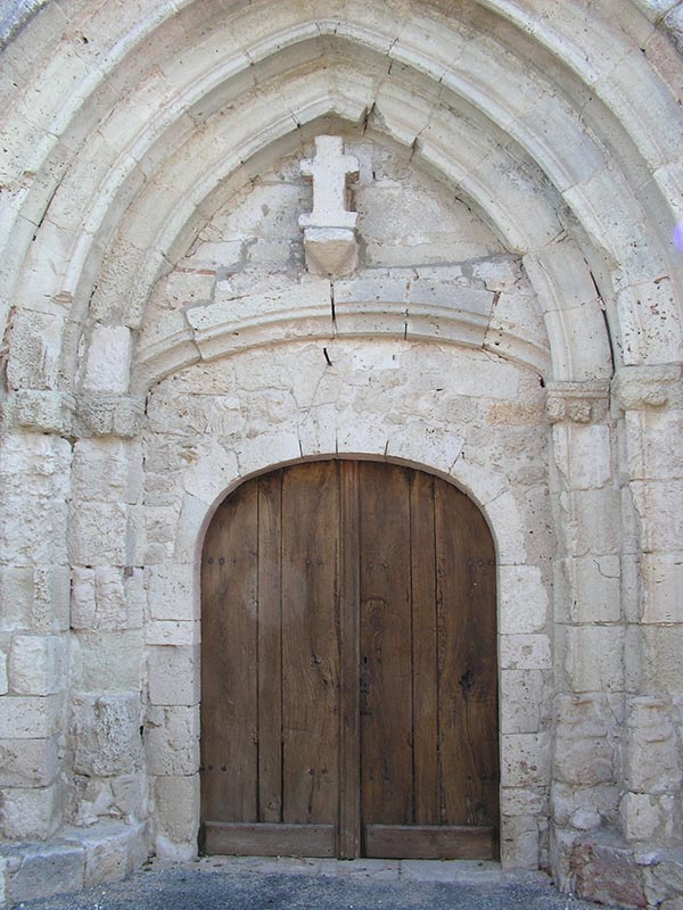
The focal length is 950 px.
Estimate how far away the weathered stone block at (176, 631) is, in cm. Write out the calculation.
Edges: (146, 633), (200, 633)
Real size: about 30.2 cm
Size in pixels = 200 - 146 = 54 px
Distance = focal length * real size / size in pixels = 950 * 30.2 / 54 = 531.3 cm
